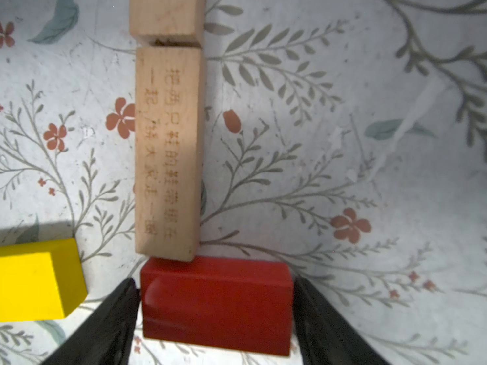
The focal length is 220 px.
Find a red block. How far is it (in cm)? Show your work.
Location: (219, 302)
Edges: (141, 298), (291, 309)
Apparent span = sqrt((291 - 141)^2 + (309 - 298)^2) = 150 px
Actual span: about 5.8 cm
Depth = focal length * actual span / apparent span = 220 * 5.8 / 150 = 8.5 cm
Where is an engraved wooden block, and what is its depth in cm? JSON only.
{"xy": [169, 69], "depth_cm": 8.0}
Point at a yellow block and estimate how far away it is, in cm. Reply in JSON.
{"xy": [16, 282], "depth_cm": 9.9}
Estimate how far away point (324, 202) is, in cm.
9.1
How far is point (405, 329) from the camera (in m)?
0.092
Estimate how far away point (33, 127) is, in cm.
10.6
